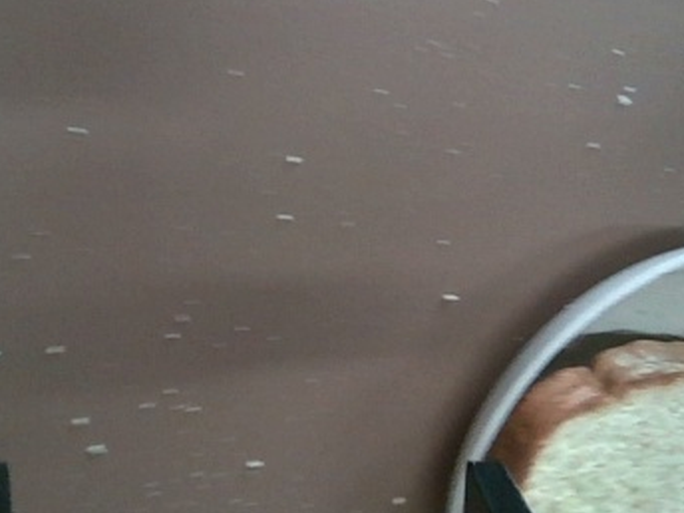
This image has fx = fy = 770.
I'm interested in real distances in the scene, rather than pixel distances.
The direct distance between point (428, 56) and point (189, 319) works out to 4.4 inches.
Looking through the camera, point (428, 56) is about 9.3 inches away.
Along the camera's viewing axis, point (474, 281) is 10.8 inches out.
